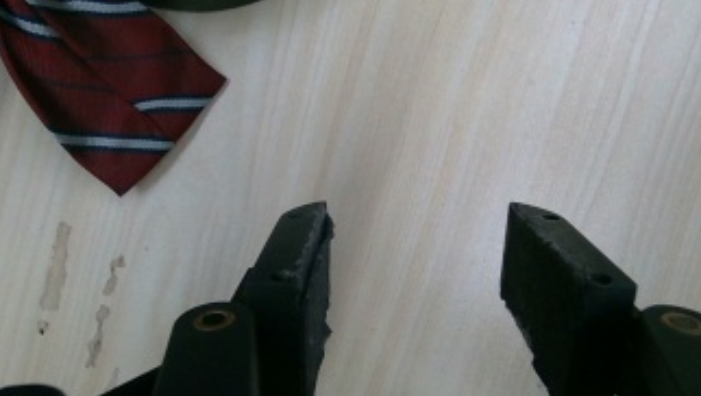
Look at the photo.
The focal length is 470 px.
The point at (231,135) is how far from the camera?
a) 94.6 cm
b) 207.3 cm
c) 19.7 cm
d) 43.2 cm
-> c)
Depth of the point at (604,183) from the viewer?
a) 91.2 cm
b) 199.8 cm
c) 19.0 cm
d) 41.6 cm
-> c)
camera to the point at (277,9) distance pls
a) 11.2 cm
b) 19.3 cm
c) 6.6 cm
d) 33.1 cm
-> b)
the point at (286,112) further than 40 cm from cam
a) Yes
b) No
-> b)
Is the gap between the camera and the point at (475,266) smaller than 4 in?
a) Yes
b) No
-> b)
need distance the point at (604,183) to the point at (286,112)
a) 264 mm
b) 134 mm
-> b)
